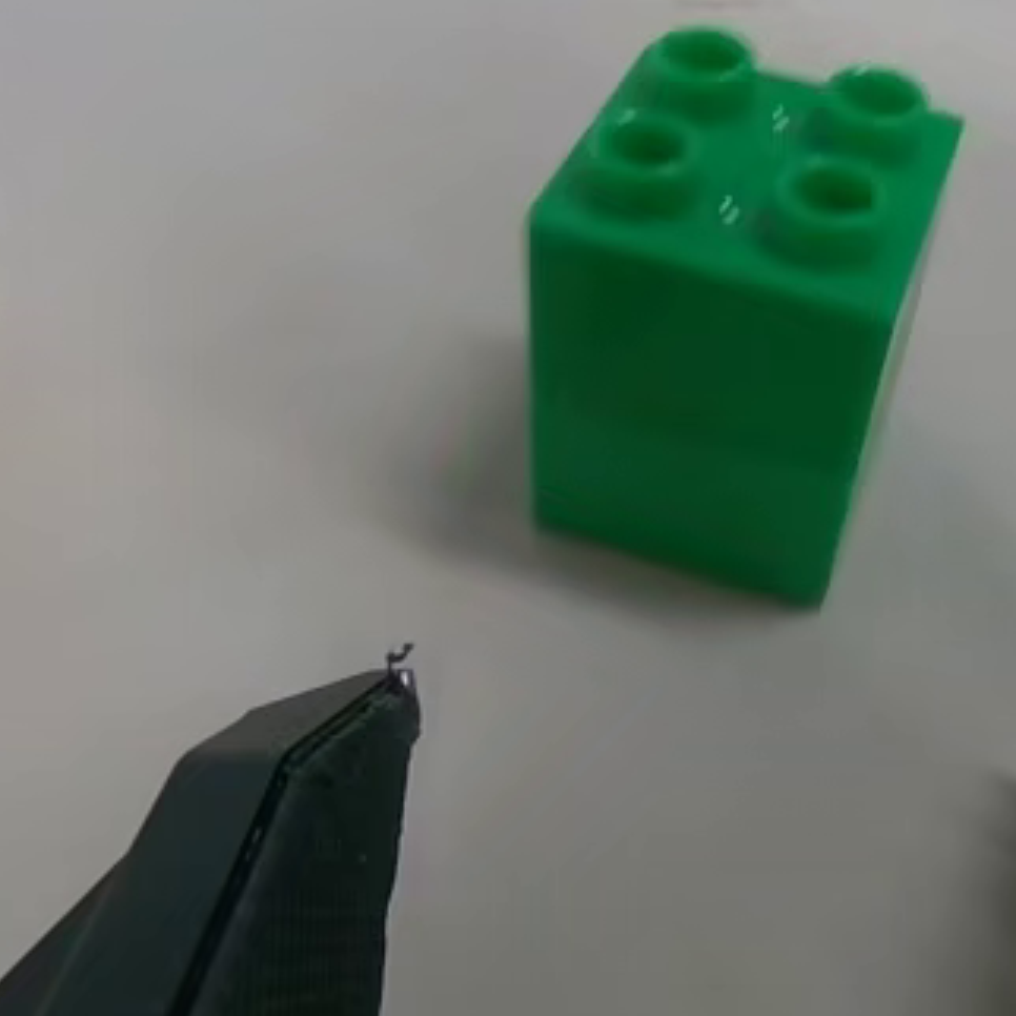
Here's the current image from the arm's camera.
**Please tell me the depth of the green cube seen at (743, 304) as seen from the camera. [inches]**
3.9 inches

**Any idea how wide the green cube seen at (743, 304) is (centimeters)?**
3.1 centimeters

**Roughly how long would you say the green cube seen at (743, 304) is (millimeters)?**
46 millimeters

